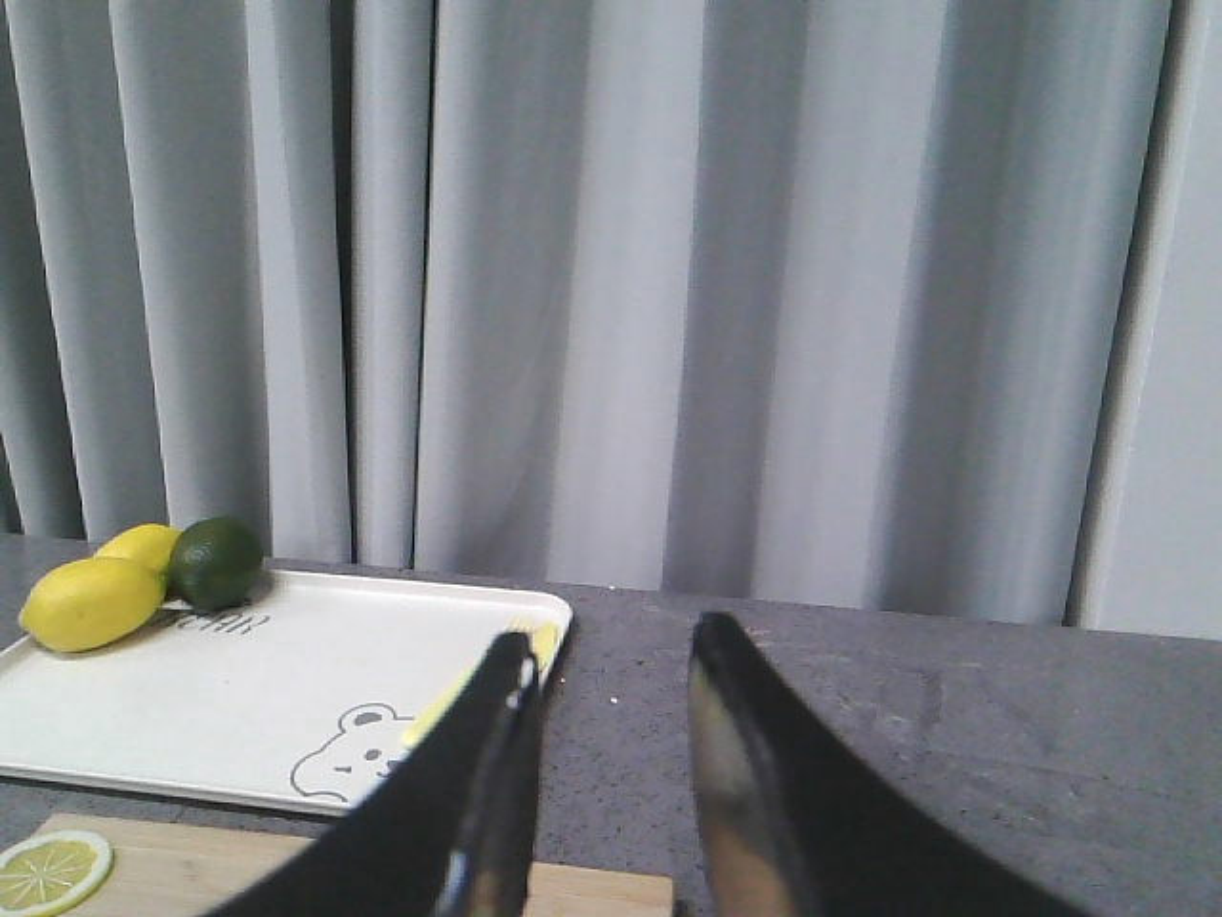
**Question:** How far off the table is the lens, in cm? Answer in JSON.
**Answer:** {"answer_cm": 35.6}

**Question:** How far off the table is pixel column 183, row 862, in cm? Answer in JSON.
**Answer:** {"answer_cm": 1.9}

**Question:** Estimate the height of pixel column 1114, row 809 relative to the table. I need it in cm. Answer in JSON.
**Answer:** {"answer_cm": 0.0}

